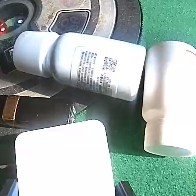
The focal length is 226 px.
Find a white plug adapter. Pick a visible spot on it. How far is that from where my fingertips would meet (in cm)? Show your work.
Where the fingertips would meet: pixel (68, 188), depth ≈ 12.9 cm
White plug adapter: pixel (64, 165), depth ≈ 11.3 cm
Forward = object depth − fingertip depth = 11.3 − 12.9 = -1.6 cm
Right of the fingertips ≈ -0.2 cm
Down from the fingertips ≈ -1.7 cm
Straight-line distance = √(forward² + right² + down²) = √((-1.6)² + (-0.2)² + (-1.7)²) = 2.3 cm
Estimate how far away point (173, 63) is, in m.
0.107
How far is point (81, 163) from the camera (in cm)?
11.2
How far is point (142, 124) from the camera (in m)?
0.136
